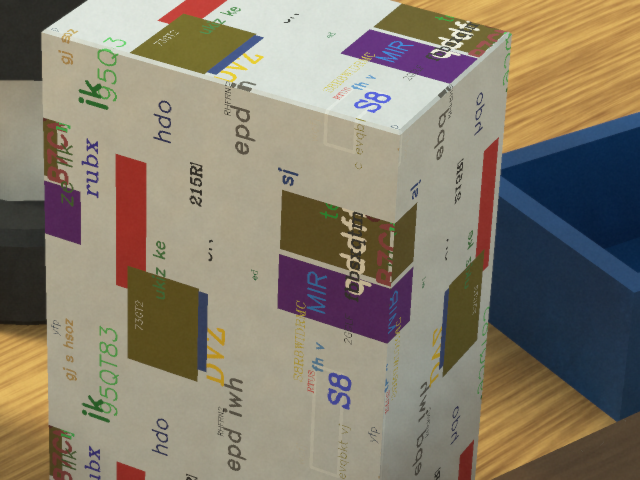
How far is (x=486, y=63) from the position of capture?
0.67m

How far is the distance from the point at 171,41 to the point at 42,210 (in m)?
0.17

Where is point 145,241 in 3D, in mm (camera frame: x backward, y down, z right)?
(-684, 0, -45)

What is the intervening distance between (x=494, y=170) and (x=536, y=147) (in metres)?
0.15

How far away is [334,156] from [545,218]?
0.589 ft

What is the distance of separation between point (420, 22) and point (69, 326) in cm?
12.6

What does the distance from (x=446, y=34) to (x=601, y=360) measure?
0.16 metres

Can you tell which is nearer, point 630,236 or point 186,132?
point 186,132

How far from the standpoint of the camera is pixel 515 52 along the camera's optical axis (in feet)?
3.31

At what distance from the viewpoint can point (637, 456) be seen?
667 mm

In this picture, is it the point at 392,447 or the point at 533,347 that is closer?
the point at 392,447

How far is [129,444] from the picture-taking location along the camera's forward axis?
2.361 feet

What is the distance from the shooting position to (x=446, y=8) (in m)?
1.04

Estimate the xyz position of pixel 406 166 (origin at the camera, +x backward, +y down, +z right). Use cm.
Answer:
(-63.9, -1.8, 2.1)

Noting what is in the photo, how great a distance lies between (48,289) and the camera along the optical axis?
708mm

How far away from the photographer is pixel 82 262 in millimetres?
698

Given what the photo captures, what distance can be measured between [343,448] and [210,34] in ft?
0.37

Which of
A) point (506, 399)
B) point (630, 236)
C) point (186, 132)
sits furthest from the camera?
point (630, 236)

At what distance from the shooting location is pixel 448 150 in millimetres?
661

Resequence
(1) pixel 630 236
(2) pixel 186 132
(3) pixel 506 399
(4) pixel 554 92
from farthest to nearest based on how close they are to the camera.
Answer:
(4) pixel 554 92
(1) pixel 630 236
(3) pixel 506 399
(2) pixel 186 132

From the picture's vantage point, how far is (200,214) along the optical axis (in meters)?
0.67

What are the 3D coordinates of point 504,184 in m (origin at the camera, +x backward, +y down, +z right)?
(-0.826, -0.017, 0.057)
